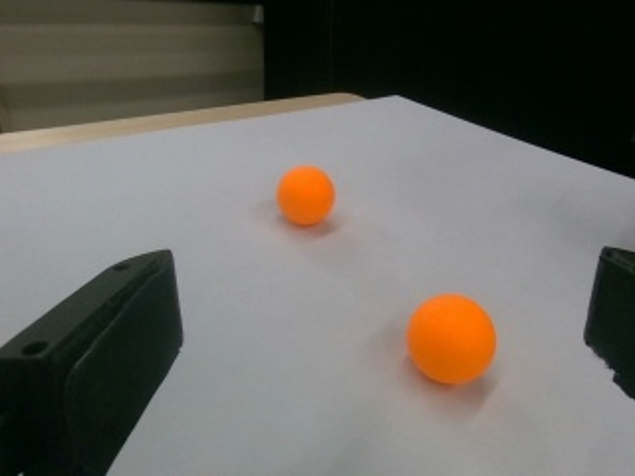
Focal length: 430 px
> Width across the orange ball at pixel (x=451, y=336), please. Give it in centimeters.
Approximately 3.8 cm.
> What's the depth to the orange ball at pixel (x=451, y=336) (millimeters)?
Estimated at 182 mm.
